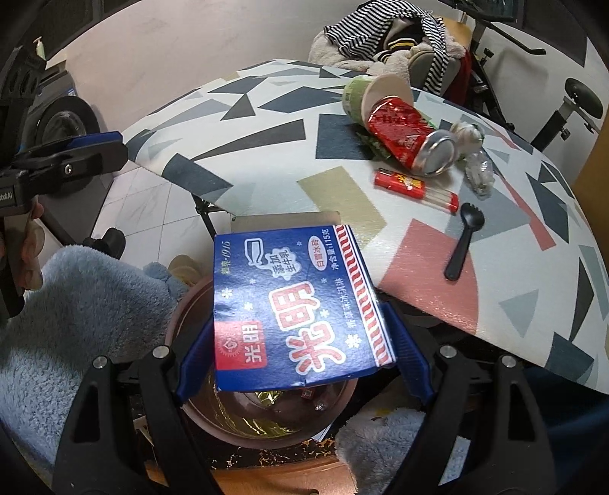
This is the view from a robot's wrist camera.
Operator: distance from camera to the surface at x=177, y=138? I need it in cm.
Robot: Depth: 28 centimetres.
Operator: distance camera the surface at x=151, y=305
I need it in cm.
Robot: The depth is 33 centimetres.
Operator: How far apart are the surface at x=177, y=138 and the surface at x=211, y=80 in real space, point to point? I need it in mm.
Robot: Around 954 millimetres, point to point.
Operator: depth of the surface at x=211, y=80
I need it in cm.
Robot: Somewhere near 89 centimetres.
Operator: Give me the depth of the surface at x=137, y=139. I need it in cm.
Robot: I'd estimate 30 centimetres.
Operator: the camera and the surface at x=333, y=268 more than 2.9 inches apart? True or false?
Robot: true
